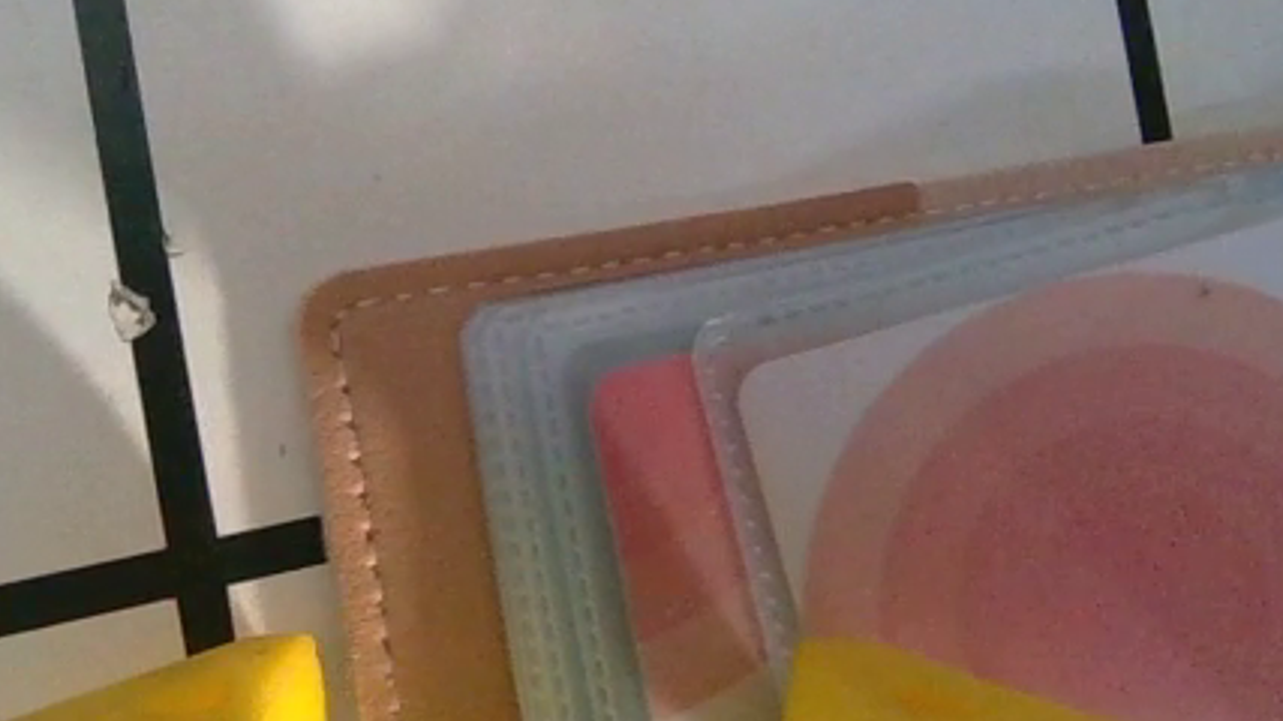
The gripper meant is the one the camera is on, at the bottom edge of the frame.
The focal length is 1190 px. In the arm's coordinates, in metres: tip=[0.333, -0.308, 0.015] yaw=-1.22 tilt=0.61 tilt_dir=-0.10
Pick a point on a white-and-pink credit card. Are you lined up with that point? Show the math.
White-and-pink credit card: pixel (1083, 503)
Spot straight below the gripper: (552, 696)
Offset right in the picture ≈ 0.045 m
Offset up in the picture ≈ 0.015 m
Picture right, in the arm's axes = (cos(yaw), sin(yaw)) = (cos(-1.22), sin(-1.22)) = (0.344, -0.939)
Picture up, in the arm's axes = (-sin(yaw), cos(yaw)) = (0.939, 0.344)
Move = offset right · picture right + offset up · picture up = 0.045 · (0.344, -0.939) + 0.015 · (0.939, 0.344) = (0.030, -0.037) m
New position = tip + move = (0.333, -0.308) + (0.030, -0.037) = (0.363, -0.345) m
Length of the move = √(0.030² + (-0.037)²) = 0.048 m
Lined up (within 0.02 m)? 0.048 ≥ 0.02, so no
